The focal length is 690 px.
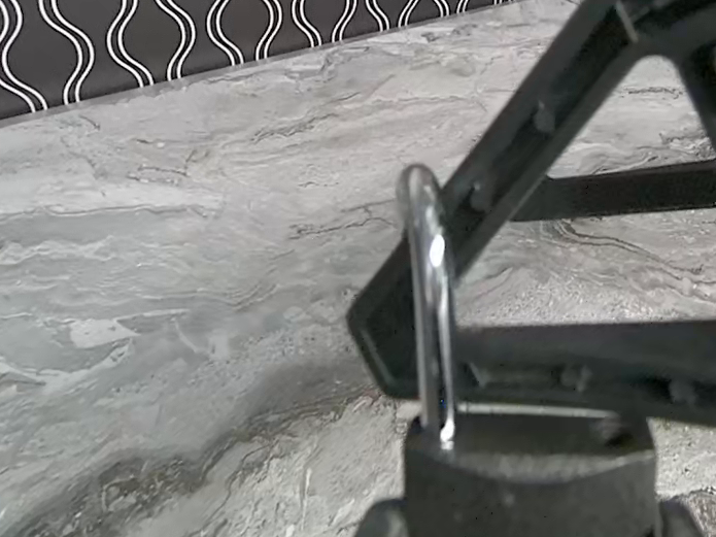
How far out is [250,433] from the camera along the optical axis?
1.380ft

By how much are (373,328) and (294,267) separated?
396 mm

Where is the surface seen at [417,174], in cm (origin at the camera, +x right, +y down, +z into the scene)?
(0.8, -1.2, 9.1)

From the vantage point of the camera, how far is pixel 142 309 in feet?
1.572

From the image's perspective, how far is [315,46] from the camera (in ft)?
2.420

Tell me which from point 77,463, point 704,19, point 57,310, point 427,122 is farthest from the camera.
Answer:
point 427,122

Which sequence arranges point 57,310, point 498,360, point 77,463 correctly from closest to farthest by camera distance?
point 498,360, point 77,463, point 57,310

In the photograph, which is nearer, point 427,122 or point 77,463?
point 77,463

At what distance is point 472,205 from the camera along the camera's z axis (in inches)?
3.64

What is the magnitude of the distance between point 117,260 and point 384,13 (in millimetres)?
391

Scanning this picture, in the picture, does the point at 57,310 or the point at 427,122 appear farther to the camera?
the point at 427,122

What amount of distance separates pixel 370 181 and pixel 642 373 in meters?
0.481

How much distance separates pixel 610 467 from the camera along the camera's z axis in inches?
3.26

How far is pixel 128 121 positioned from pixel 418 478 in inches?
22.24

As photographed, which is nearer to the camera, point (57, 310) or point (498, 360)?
point (498, 360)

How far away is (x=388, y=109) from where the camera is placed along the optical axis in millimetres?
628

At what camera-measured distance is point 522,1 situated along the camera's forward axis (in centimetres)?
78.2

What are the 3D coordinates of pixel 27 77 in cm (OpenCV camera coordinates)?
(-25.5, -14.9, 63.1)

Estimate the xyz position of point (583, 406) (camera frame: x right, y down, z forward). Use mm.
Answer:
(31, 18, 93)

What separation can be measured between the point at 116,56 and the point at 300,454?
1.305ft

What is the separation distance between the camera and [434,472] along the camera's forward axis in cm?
9.0

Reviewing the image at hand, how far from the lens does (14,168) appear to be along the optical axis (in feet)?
1.863

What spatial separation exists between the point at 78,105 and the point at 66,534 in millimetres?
354
